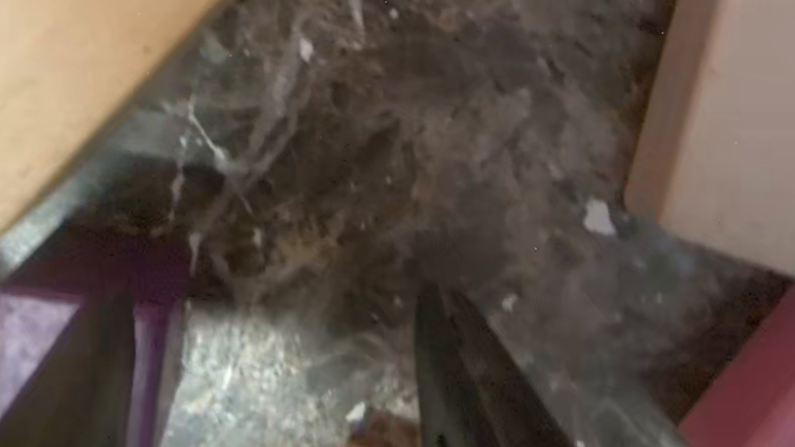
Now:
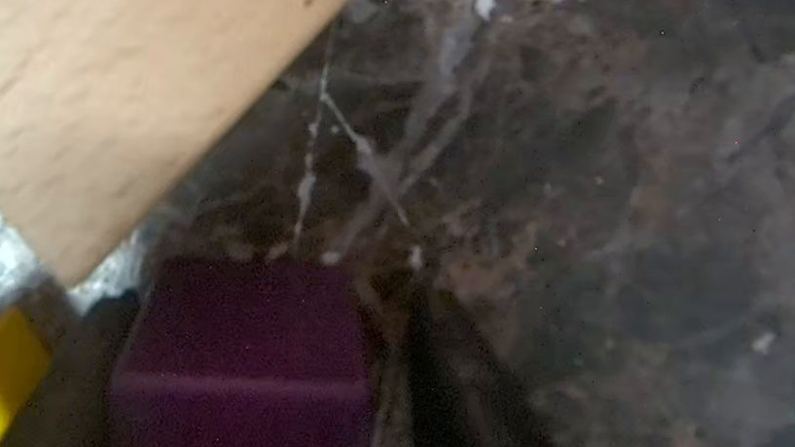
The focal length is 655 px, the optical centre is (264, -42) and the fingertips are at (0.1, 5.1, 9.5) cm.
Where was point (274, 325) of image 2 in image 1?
[135, 275]
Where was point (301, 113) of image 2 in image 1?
[174, 130]
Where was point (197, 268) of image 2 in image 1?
[84, 233]
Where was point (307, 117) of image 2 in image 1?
[179, 132]
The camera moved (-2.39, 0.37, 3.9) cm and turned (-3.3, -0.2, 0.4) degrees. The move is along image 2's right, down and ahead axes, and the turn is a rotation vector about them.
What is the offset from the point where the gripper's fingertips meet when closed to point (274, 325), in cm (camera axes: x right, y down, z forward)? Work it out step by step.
Same point in image 1: (135, 275)
Lens distortion: small
Without the rotation = (135, 275) rotated by (3.3, 0.2, -0.4) degrees = (143, 230)
Disparity in x = 143 - 274 = -131 px
Pixels from centre = 143 - 264 = -121 px
Depth = (focal length × move right - pixels from centre × move ahead) / disparity = (655 × (-2.39) - (-121) × 3.9) / (-131) = (-1565.45 - (-471.9)) / (-131) = -1093.55 / (-131) = 8.3 cm
Right of the camera ≈ 0.1 cm
Down from the camera ≈ 4.3 cm
Offset = (right, down, depth) - fingertips = (0.1, 4.3, 8.3) - (0.1, 5.1, 9.5) = (0.0, -0.8, -1.2) cm
Between the fingers? maybe
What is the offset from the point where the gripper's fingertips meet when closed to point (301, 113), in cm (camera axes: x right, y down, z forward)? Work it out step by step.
Same point in image 1: (174, 130)
Lens distortion: small
Without the rotation = (174, 130) rotated by (3.3, 0.2, -0.4) degrees = (179, 91)
Disparity in x = 179 - 301 = -122 px
Pixels from centre = 179 - 264 = -85 px
Depth = (focal length × move right - pixels from centre × move ahead) / disparity = (655 × (-2.39) - (-85) × 3.9) / (-122) = (-1565.45 - (-331.5)) / (-122) = -1233.95 / (-122) = 10.1 cm
Right of the camera ≈ 0.6 cm
Down from the camera ≈ 2.2 cm
Offset = (right, down, depth) - fingertips = (0.6, 2.2, 10.1) - (0.1, 5.1, 9.5) = (0.5, -2.9, 0.6) cm
Between the fingers? no
